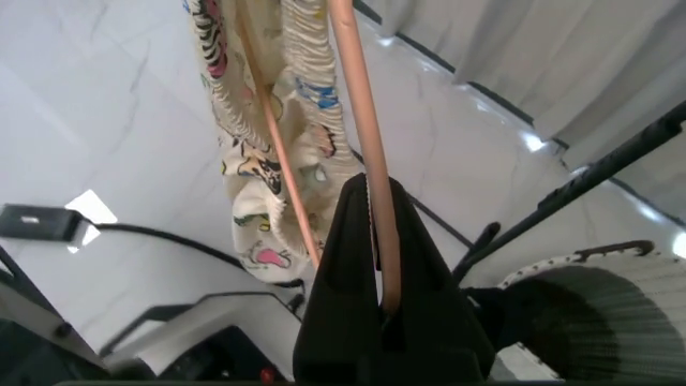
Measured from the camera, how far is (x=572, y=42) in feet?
3.708

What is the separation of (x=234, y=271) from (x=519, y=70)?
126.0cm

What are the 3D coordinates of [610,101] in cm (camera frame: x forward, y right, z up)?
(110.2, 87.8, 29.9)

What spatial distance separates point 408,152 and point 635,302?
0.781 m

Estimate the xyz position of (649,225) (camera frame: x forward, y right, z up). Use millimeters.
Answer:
(1238, 1128, -118)

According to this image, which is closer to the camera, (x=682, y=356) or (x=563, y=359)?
(x=682, y=356)

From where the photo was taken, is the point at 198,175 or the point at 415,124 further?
the point at 415,124

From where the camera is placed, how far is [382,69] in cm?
147.4

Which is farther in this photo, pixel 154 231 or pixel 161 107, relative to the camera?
pixel 161 107

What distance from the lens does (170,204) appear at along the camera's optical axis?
1115 mm

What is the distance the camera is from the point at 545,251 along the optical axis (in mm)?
1163

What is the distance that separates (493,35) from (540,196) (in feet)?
2.035

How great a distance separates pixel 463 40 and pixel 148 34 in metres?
1.319

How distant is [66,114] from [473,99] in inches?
61.55

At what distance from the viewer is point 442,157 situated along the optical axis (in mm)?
1301

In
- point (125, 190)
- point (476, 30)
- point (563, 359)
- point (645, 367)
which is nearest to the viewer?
point (645, 367)

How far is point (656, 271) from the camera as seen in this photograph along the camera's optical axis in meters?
0.719

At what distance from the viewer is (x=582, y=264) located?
743 millimetres

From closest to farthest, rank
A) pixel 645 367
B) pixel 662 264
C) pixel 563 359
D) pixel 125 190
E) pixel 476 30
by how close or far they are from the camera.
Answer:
1. pixel 662 264
2. pixel 645 367
3. pixel 563 359
4. pixel 125 190
5. pixel 476 30

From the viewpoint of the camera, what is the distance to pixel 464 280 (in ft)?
3.568

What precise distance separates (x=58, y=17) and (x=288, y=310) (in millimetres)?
1637

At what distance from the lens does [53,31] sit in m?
1.415

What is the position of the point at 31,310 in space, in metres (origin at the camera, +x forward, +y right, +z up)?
(0.266, -0.242, -0.092)
